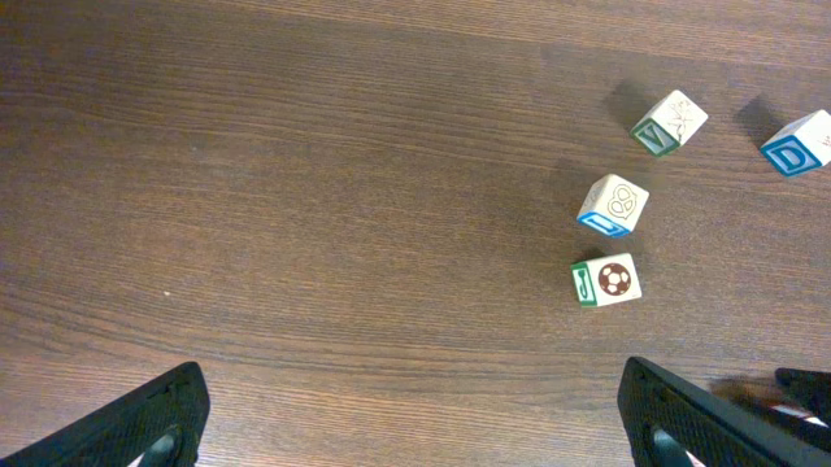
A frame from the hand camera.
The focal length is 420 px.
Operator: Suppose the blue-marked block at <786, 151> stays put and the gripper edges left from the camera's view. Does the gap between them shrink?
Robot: No
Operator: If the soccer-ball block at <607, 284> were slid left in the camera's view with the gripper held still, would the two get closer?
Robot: Yes
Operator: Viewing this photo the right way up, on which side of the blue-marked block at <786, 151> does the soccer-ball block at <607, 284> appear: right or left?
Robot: Left
